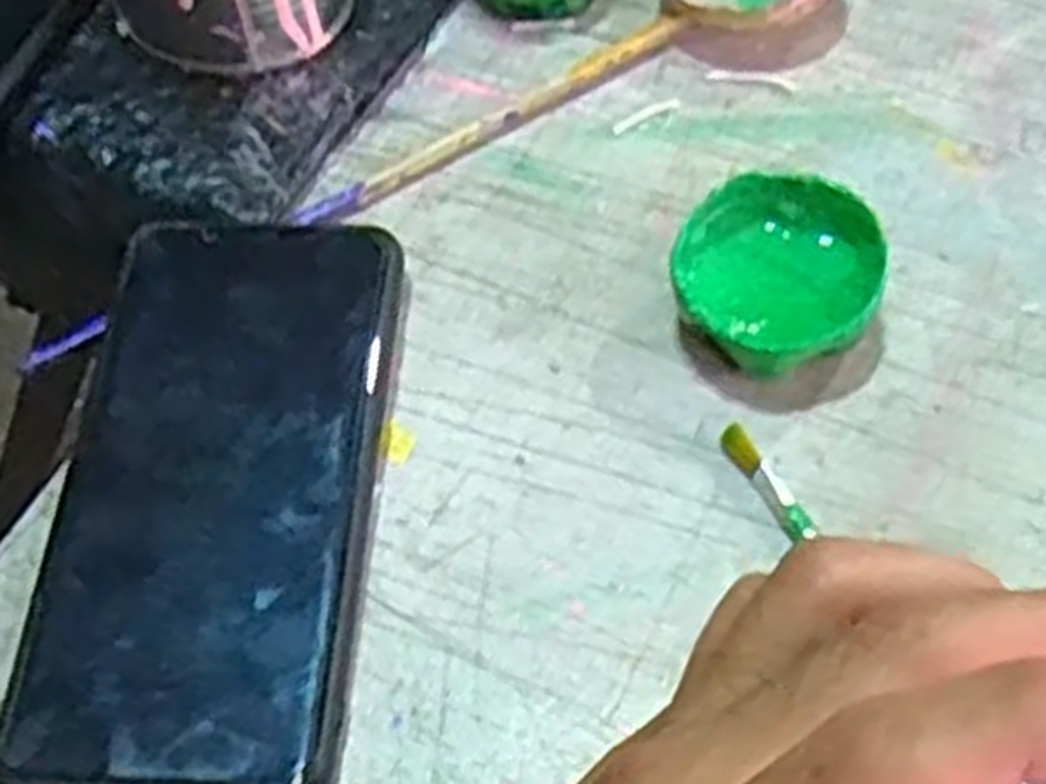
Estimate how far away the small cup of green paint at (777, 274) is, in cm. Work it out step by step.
Edge pixels: (668, 274), (887, 274)
Real size ~ 5.8 cm
Size in pixels = 887 - 668 = 219 px
Focal length ~ 1300 px
Depth = focal length * real size / size in pixels = 1300 * 5.8 / 219 = 34.4 cm
